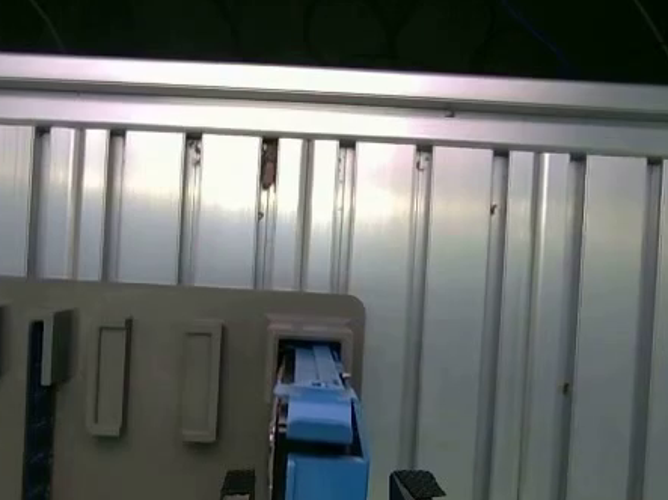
Input: If you measured from the camera, would point <41, 303> or point <103, 15> be closer?
Output: point <41, 303>
Input: Estimate depth: point <181, 419>.
Output: roughly 29.5 centimeters
Input: So how far is point <181, 419> from point <204, 478>?
Output: roughly 3.2 centimeters
Input: Calculate the distance from point <103, 15> to point <41, 303>.
Output: roughly 100.8 centimeters
